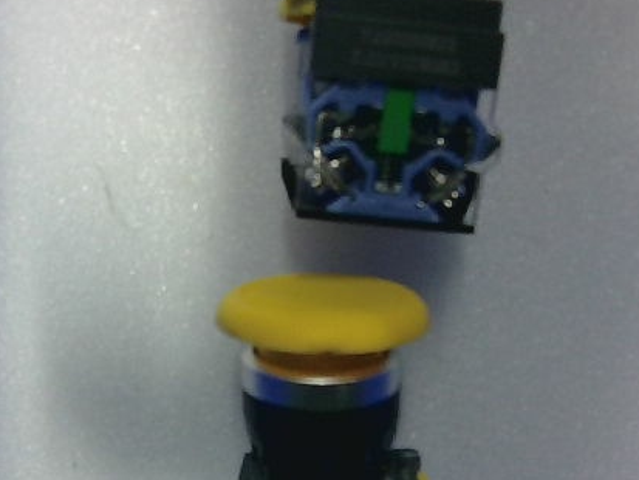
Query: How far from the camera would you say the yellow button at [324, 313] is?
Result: 0.129 meters
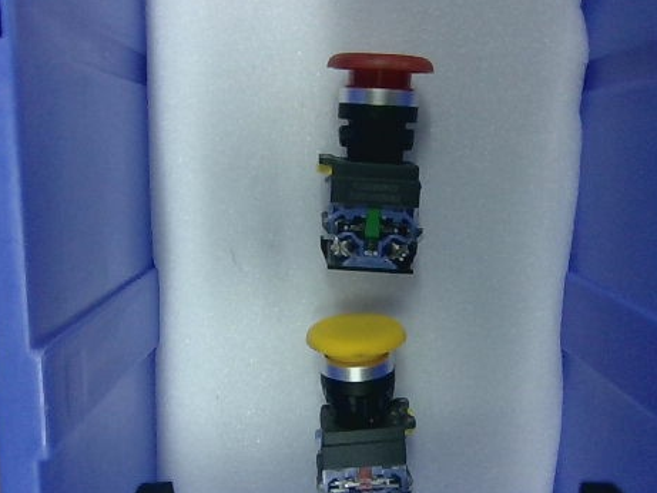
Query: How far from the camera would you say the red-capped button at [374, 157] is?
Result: 0.239 meters
